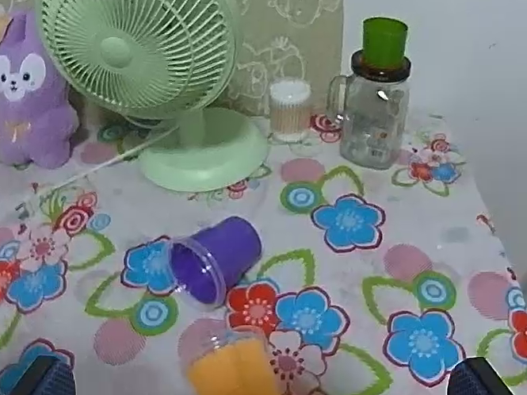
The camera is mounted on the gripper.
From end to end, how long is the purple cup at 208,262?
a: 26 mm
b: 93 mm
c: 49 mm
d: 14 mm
b
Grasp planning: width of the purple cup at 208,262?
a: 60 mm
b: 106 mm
a
